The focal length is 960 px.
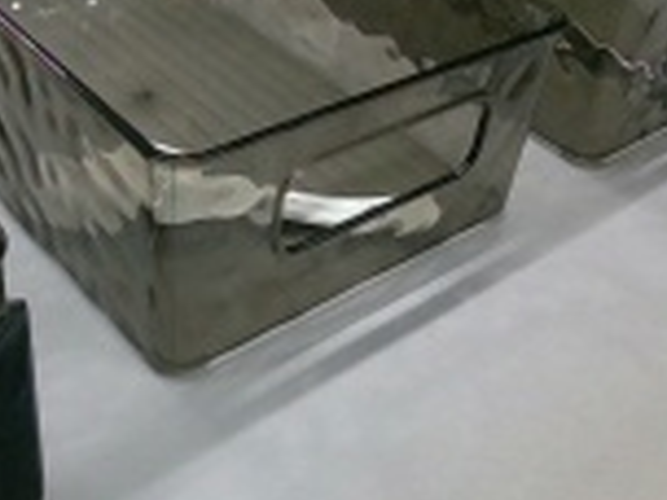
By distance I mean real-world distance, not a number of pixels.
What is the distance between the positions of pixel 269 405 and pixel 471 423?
0.058 metres

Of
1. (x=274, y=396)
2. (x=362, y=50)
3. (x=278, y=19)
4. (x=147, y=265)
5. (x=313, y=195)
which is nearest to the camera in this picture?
(x=147, y=265)

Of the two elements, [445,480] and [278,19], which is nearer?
[445,480]

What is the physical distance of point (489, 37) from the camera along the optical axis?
0.328m

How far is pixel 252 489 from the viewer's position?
0.246m

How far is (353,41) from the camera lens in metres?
0.385

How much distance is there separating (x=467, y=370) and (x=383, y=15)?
15.0 cm

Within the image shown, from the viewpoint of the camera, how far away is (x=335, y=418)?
0.267 meters

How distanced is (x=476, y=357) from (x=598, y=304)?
0.054m

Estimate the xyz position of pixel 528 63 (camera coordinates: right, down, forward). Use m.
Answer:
(0.060, -0.057, 0.295)

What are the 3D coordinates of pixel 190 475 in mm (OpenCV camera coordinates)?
(-37, 59, 247)

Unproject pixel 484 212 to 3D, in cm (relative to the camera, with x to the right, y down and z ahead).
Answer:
(5.3, -1.3, 33.8)

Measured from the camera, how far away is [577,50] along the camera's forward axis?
14.16 inches

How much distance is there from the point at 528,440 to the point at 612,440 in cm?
2.5

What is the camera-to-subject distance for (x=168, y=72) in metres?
0.397

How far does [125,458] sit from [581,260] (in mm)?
173

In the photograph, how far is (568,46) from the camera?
1.189 feet

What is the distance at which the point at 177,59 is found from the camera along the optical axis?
15.89 inches

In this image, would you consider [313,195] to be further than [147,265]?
Yes

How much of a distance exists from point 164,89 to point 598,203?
0.176m

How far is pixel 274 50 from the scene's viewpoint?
0.418 metres

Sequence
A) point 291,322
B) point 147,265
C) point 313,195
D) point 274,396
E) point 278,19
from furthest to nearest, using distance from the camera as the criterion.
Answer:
point 278,19
point 313,195
point 291,322
point 274,396
point 147,265

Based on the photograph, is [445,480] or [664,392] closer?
[445,480]
